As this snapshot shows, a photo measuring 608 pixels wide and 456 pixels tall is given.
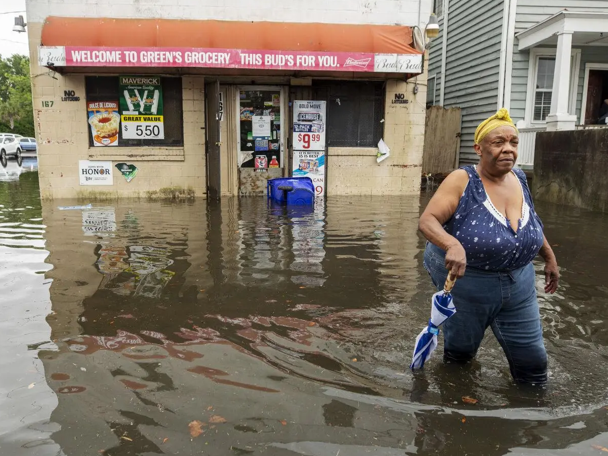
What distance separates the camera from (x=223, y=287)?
5.81m

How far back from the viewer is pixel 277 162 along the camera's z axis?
13.9 m

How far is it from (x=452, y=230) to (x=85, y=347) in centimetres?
270

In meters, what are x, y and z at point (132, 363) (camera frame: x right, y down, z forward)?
(-1.16, 0.92, 3.87)

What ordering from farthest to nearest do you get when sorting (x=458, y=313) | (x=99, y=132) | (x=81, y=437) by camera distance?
(x=99, y=132), (x=458, y=313), (x=81, y=437)

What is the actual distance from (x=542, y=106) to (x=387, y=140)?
15.6 ft

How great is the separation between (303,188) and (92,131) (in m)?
4.91

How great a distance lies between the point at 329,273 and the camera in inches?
256

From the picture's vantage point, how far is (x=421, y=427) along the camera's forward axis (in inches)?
123

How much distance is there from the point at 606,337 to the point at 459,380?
1574 millimetres

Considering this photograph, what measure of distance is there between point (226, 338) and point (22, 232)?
5.98 meters

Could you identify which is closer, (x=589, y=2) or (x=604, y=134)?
(x=604, y=134)

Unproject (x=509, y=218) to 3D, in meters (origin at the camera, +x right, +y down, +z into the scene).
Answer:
(1.16, -0.05, 3.34)

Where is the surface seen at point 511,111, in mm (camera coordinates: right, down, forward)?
(5464, -3068, 15709)

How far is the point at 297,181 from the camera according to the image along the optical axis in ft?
41.0

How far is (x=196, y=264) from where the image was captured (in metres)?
6.83

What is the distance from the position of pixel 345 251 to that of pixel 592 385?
425 centimetres

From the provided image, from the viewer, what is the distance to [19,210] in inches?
457

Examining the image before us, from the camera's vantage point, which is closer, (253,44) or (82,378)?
(82,378)

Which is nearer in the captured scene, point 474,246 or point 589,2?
point 474,246

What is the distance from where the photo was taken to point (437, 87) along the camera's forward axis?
811 inches

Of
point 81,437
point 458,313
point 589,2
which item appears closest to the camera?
point 81,437

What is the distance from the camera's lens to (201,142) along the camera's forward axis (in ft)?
43.7
